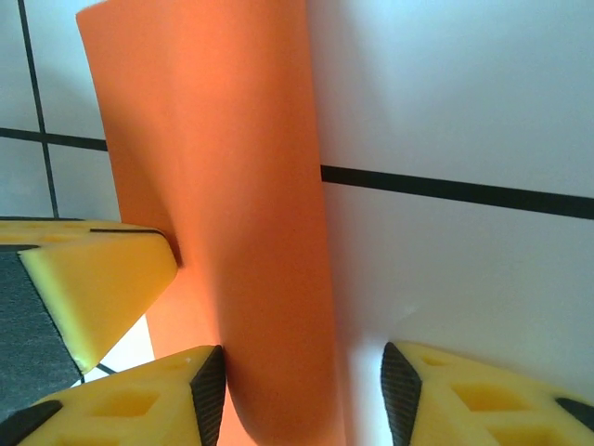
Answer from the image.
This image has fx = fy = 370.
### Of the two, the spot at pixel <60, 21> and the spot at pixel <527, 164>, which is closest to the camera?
spot at pixel <527, 164>

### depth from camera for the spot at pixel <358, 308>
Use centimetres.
9

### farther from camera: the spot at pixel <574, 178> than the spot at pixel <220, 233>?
no

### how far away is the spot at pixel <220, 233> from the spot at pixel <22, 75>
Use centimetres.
11

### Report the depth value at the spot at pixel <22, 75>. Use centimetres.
14

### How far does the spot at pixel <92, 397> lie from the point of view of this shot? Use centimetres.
7

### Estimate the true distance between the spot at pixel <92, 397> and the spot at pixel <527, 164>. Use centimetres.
9

